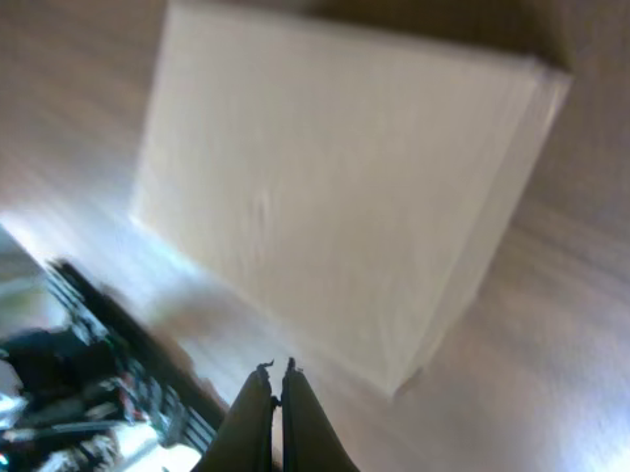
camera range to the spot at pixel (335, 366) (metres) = 0.365
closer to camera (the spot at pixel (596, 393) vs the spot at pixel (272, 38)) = spot at pixel (272, 38)
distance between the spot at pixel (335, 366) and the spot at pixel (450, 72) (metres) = 0.268
